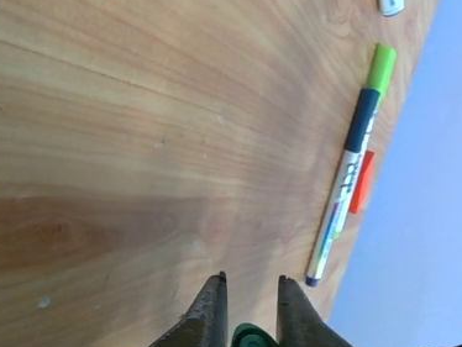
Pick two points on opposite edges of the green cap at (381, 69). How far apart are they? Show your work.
True size ~ 2.8 cm
Edge pixels: (376, 90), (388, 46)
Size in the image = sqrt((388 - 376)**2 + (90 - 46)**2) = 46 px
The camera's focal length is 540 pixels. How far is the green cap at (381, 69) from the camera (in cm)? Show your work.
Depth = focal length * true size / size in the image = 540 * 2.8 / 46 = 32.9 cm
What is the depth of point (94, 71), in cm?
9.7
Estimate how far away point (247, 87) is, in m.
0.166
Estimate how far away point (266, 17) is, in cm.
16.2
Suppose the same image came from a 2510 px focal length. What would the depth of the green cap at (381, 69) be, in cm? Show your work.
Depth = focal length * true size / size in the image = 2510 * 2.8 / 46 = 152.8 cm
